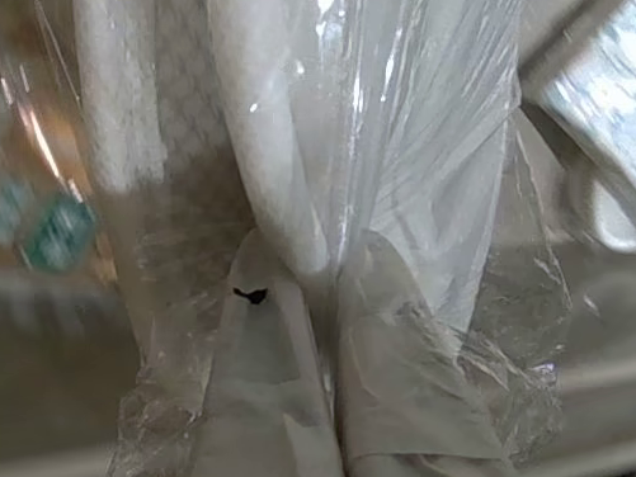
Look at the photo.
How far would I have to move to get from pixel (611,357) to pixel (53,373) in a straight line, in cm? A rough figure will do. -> 38
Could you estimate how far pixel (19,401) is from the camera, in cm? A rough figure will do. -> 42
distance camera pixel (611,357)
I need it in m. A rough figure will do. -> 0.59
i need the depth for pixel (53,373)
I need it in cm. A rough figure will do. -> 45
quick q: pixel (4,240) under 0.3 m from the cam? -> No.
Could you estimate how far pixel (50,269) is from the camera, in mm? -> 432
